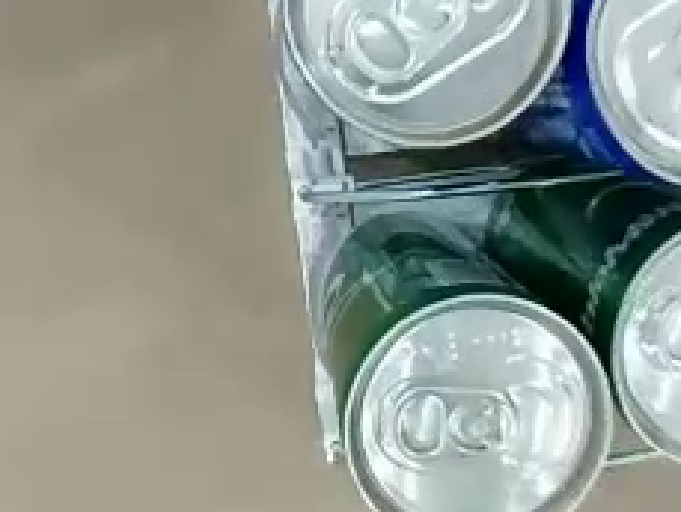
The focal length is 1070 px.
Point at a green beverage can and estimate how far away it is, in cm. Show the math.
Position in the image: (477, 400)
Edges: (362, 493), (524, 295)
Size in the image = √((524 - 362)² + (493 - 295)²) = 256 px
Physical size ≈ 4.9 cm
Depth = focal length × physical size / size in the image = 1070 × 4.9 / 256 = 20.5 cm
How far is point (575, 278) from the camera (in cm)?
23.6
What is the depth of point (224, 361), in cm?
34.3
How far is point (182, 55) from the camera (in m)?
0.327
